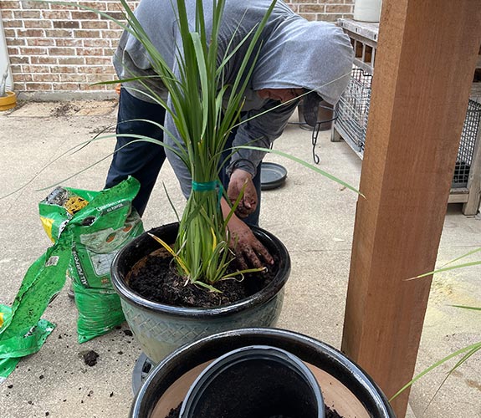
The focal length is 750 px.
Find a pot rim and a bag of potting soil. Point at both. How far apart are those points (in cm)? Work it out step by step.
Pot rim: at (204, 311), depth ≈ 170.2 cm
Bag of potting soil: at (93, 247), depth ≈ 218.7 cm
Gap across the image ≈ 36.7 cm
Depth gap = 218.7 - 170.2 = 48.5 cm
Distance = sqrt(gap across the image^2 + depth gap^2) = sqrt(36.7^2 + 48.5^2) = 60.8 cm
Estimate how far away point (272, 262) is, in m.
1.941
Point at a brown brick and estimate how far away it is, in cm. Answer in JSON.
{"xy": [38, 87], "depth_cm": 479.1}
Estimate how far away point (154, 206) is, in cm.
318.8
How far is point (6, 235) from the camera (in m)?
2.901
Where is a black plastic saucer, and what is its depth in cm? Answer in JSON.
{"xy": [272, 175], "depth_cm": 344.6}
